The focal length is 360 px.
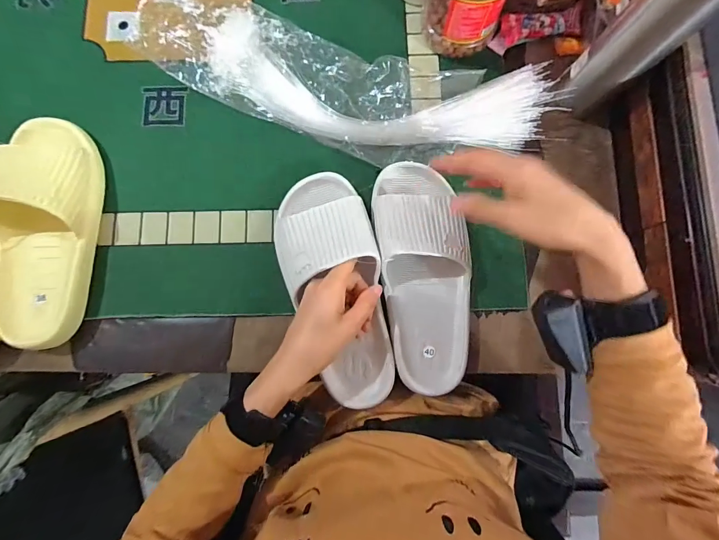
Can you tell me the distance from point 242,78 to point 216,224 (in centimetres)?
17.8

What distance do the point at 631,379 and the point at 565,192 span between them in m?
0.159

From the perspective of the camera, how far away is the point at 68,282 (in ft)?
1.239

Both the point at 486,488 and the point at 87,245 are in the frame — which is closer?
the point at 486,488

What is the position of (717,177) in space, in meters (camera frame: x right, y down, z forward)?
(0.325, -0.084, 0.322)

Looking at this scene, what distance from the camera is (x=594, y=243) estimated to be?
273 millimetres

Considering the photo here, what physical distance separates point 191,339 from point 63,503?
15.82 inches

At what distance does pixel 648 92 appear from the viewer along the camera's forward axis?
387 mm

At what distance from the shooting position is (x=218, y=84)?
432mm

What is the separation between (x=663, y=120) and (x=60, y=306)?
0.665 metres

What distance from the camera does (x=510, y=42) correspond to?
44.1 centimetres

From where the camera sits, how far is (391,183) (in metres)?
0.410

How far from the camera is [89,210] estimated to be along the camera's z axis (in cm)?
39.7

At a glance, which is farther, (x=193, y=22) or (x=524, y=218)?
(x=193, y=22)

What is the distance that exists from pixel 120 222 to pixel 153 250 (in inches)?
2.16

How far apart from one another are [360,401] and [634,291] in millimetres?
263

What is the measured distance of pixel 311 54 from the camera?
0.431 metres

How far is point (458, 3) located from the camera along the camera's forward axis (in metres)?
0.382

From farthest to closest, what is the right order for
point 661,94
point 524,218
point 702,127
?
point 661,94
point 702,127
point 524,218

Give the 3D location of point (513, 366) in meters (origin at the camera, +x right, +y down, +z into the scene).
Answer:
(0.174, 0.109, 0.402)

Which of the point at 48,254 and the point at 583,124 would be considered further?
the point at 583,124

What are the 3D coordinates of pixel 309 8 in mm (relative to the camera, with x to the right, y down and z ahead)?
(-65, -340, 463)

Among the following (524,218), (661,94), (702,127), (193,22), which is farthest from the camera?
(193,22)
